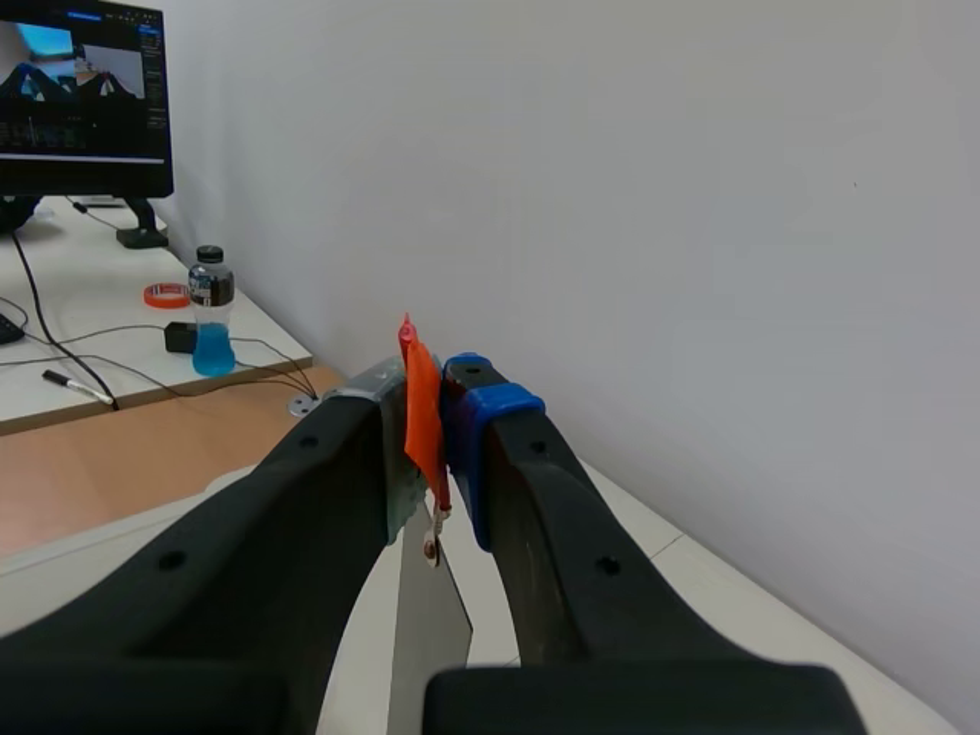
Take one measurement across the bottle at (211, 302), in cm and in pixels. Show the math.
Real span ≈ 22.6 cm
Edge pixels: (210, 245), (213, 375)
Apparent span = √((213 − 210)² + (375 − 245)²) = 130 px
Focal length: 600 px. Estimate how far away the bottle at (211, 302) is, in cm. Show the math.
Depth = focal length × real span ÷ apparent span = 600 × 22.6 ÷ 130 = 104.3 cm
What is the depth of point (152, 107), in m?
1.197
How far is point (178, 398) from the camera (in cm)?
97.0
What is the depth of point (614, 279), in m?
0.657
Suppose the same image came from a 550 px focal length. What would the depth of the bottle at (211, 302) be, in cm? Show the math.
Depth = focal length × real span ÷ apparent span = 550 × 22.6 ÷ 130 = 95.6 cm
